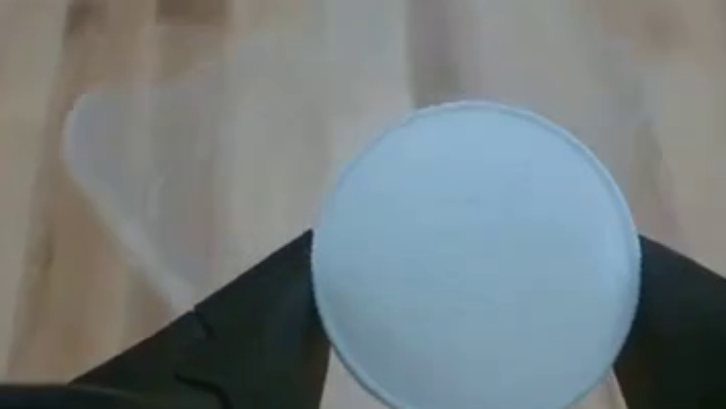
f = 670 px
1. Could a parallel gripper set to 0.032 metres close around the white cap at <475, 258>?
No.
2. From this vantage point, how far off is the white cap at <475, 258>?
0.089 metres.
